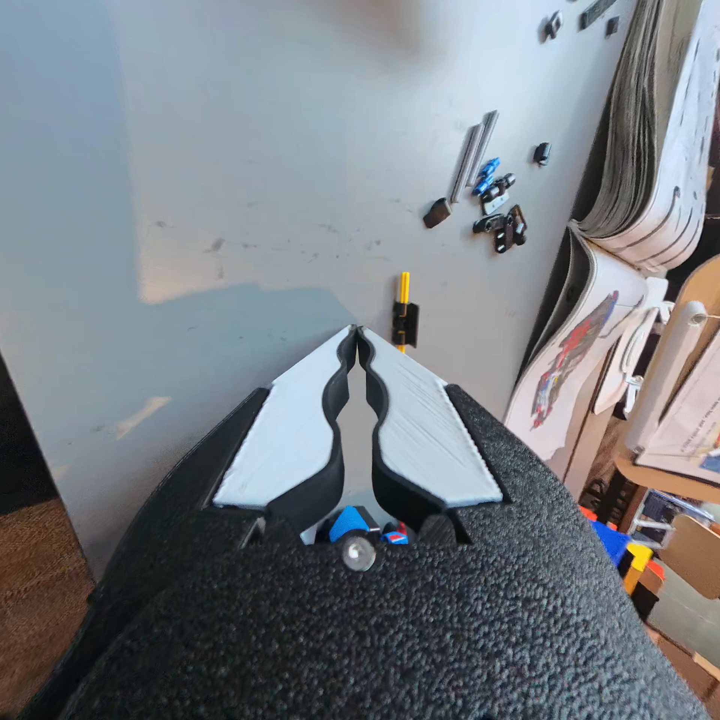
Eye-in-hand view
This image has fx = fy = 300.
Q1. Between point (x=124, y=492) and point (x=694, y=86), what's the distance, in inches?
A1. About 18.3 inches.

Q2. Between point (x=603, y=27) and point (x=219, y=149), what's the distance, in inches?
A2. About 10.7 inches.

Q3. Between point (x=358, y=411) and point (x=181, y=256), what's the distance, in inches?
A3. About 4.5 inches.

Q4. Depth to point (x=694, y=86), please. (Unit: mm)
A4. About 241 millimetres.

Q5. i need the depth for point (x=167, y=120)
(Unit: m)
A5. About 0.090 metres.

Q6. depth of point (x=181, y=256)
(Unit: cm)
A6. About 10.3 centimetres.

